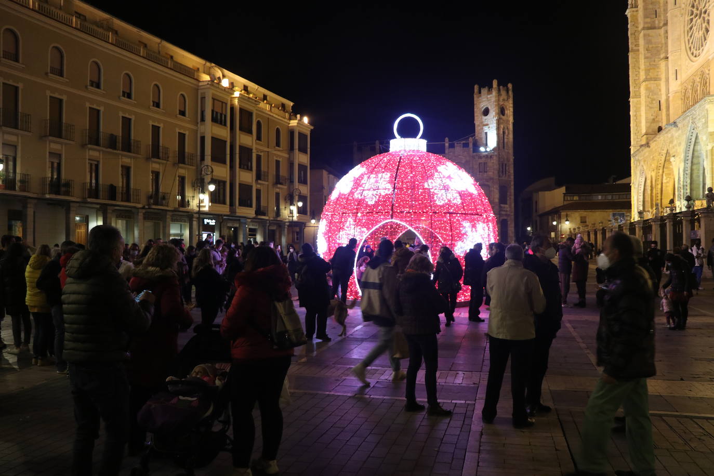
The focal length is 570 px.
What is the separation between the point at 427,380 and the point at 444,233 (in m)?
8.97

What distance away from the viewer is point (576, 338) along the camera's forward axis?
9625mm

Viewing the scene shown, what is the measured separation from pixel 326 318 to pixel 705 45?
32290mm

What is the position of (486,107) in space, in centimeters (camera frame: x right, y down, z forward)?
(1796, -1811, 7938)

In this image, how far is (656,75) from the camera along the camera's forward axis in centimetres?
4303

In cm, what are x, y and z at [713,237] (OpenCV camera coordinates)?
(1400, -1, 2248)

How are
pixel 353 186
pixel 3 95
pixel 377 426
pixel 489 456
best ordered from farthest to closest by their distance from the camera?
1. pixel 3 95
2. pixel 353 186
3. pixel 377 426
4. pixel 489 456

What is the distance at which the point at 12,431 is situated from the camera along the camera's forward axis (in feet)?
16.3

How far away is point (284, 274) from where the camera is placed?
13.1 ft

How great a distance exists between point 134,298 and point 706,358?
762 centimetres

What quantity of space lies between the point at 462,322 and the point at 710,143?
77.6 feet

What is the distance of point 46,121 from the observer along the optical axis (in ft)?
85.4

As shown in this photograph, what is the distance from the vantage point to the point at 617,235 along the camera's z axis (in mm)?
4031

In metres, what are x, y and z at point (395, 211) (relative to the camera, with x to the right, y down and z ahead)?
(0.96, -0.66, 14.36)

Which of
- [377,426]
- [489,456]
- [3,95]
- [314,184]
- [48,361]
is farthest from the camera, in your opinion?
[314,184]

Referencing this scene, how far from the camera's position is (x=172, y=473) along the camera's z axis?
4141 millimetres

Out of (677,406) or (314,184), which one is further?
(314,184)

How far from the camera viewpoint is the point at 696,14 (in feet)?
110

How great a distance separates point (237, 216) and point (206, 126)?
6.31 m

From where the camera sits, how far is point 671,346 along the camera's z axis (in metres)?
8.87

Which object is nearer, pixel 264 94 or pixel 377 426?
pixel 377 426

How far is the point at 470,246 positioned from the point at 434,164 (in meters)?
2.27

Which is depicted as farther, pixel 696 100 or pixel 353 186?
pixel 696 100
